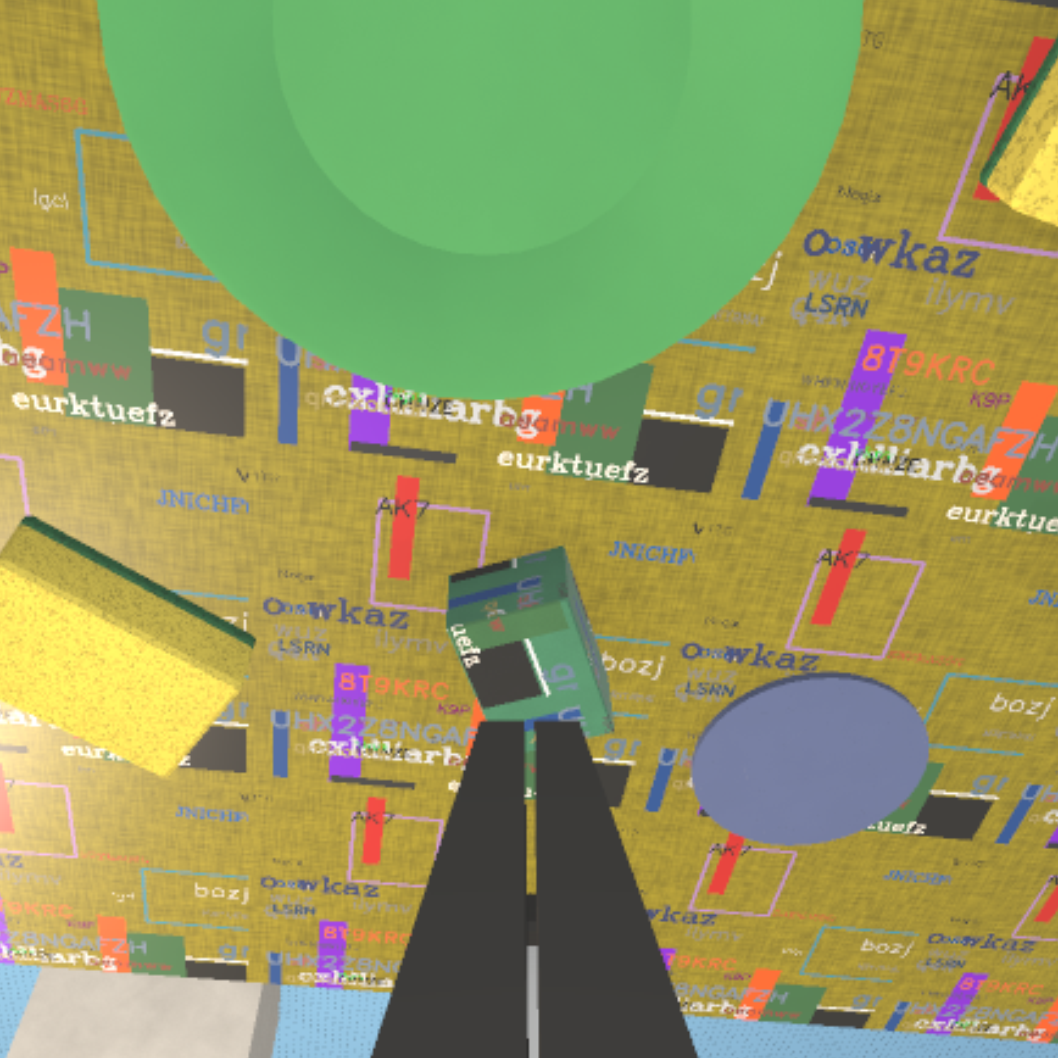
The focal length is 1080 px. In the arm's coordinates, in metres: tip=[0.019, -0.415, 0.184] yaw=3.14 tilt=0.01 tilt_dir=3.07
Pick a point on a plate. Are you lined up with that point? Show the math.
Plate: at (481, 113)
Where the gripper would land: (510, 86)
Offset right in the picture ~ -0.009 m
Offset up in the picture ~ -0.007 m
Picture right, in the arm's axes = (cos(yaw), sin(yaw)) = (cos(3.14), sin(3.14)) = (-1.000, 0.002)
Picture up, in the arm's axes = (-sin(yaw), cos(yaw)) = (-0.002, -1.000)
Move = offset right * picture right + offset up * picture up = -0.009 * (-1.000, 0.002) + (-0.007) * (-0.002, -1.000) = (0.009, 0.007) m
Goal = tip + move = (0.019, -0.415) + (0.009, 0.007) = (0.028, -0.408) m
Length of the move = sqrt(0.009**2 + 0.007**2) = 0.011 m
Lined up (within 0.02 m)? 0.011 < 0.02, so yes
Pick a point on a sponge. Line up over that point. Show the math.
Sponge: at (96, 649)
Where the gripper would land: (510, 86)
Offset right in the picture ~ -0.159 m
Offset up in the picture ~ -0.186 m
Picture right, in the arm's axes = (cos(yaw), sin(yaw)) = (cos(3.14), sin(3.14)) = (-1.000, 0.002)
Picture up, in the arm's axes = (-sin(yaw), cos(yaw)) = (-0.002, -1.000)
Move = offset right * picture right + offset up * picture up = -0.159 * (-1.000, 0.002) + (-0.186) * (-0.002, -1.000) = (0.159, 0.186) m
Goal = tip + move = (0.019, -0.415) + (0.159, 0.186) = (0.178, -0.229) m
Length of the move = sqrt(0.159**2 + 0.186**2) = 0.245 m
Lined up before the move (within 0.02 m)? 0.245 >= 0.02, so no
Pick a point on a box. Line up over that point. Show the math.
Box: at (530, 644)
Where the gripper would land: (510, 86)
Offset right in the picture ~ 0.003 m
Offset up in the picture ~ -0.185 m
Picture right, in the arm's axes = (cos(yaw), sin(yaw)) = (cos(3.14), sin(3.14)) = (-1.000, 0.002)
Picture up, in the arm's axes = (-sin(yaw), cos(yaw)) = (-0.002, -1.000)
Move = offset right * picture right + offset up * picture up = 0.003 * (-1.000, 0.002) + (-0.185) * (-0.002, -1.000) = (-0.003, 0.185) m
Goal = tip + move = (0.019, -0.415) + (-0.003, 0.185) = (0.016, -0.230) m
Length of the move = sqrt((-0.003)**2 + 0.185**2) = 0.185 m
Lined up before the move (within 0.02 m)? 0.185 >= 0.02, so no
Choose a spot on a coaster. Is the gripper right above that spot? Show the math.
Coaster: at (810, 759)
Where the gripper would land: (510, 86)
Offset right in the picture ~ 0.127 m
Offset up in the picture ~ -0.279 m
Picture right, in the arm's axes = (cos(yaw), sin(yaw)) = (cos(3.14), sin(3.14)) = (-1.000, 0.002)
Picture up, in the arm's axes = (-sin(yaw), cos(yaw)) = (-0.002, -1.000)
Move = offset right * picture right + offset up * picture up = 0.127 * (-1.000, 0.002) + (-0.279) * (-0.002, -1.000) = (-0.126, 0.279) m
Goal = tip + move = (0.019, -0.415) + (-0.126, 0.279) = (-0.107, -0.136) m
Length of the move = sqrt((-0.126)**2 + 0.279**2) = 0.306 m
Lined up (within 0.02 m)? 0.306 >= 0.02, so no
